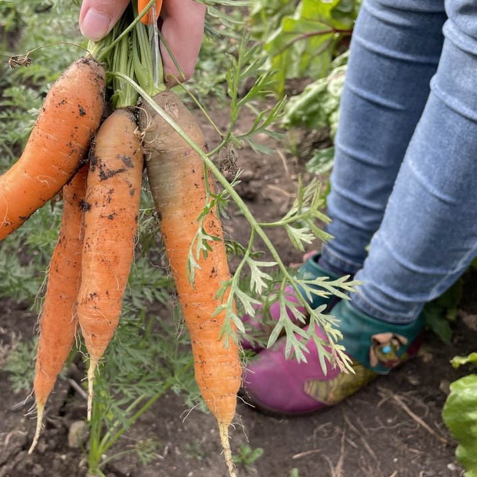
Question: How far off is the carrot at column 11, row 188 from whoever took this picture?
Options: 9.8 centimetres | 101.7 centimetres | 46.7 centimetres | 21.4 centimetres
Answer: 46.7 centimetres

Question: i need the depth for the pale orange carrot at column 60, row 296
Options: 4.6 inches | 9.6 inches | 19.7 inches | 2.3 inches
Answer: 19.7 inches

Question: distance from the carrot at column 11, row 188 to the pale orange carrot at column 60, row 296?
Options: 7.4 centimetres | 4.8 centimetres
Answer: 7.4 centimetres

